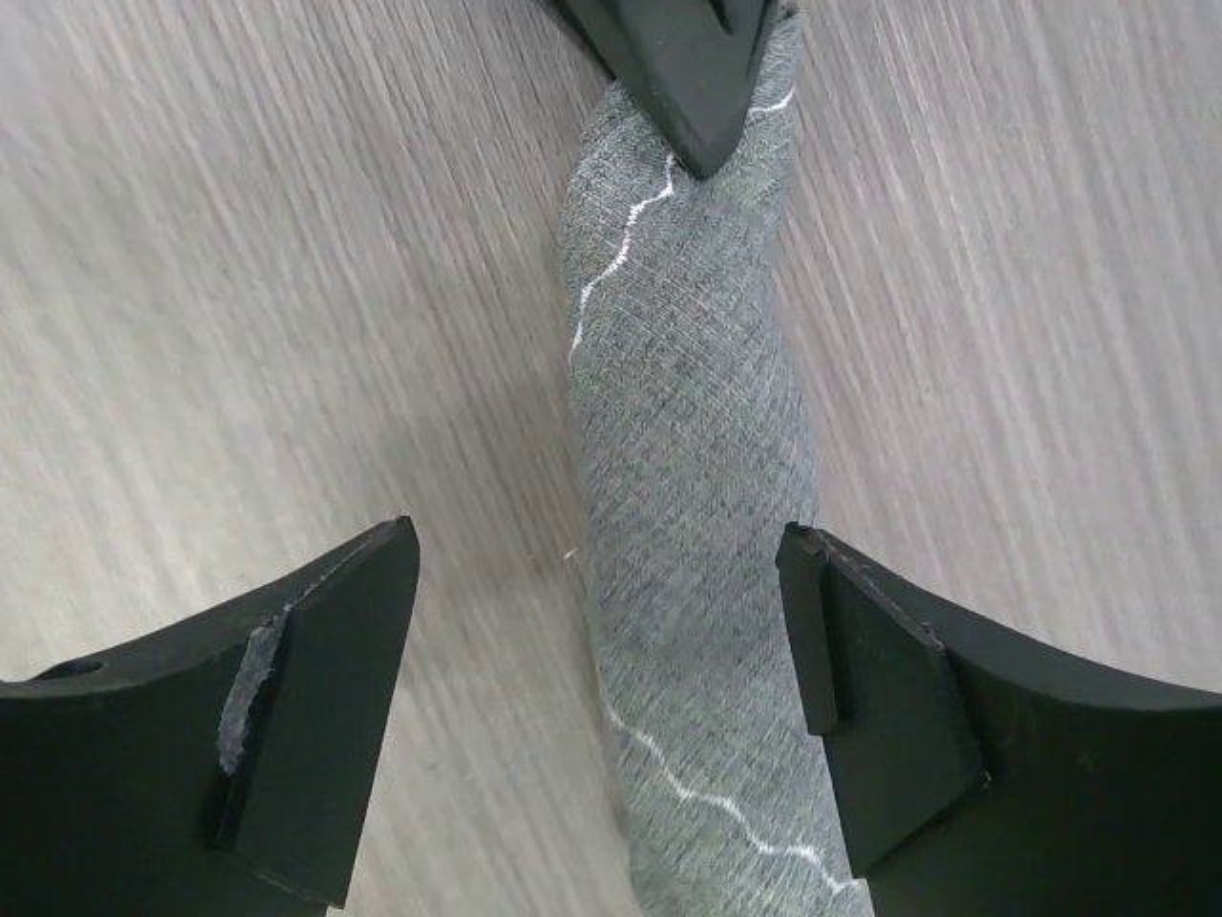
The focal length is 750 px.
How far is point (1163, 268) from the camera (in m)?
0.26
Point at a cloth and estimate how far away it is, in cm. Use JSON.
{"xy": [697, 457], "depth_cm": 18.5}
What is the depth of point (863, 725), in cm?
10.9
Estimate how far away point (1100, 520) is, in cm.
25.6
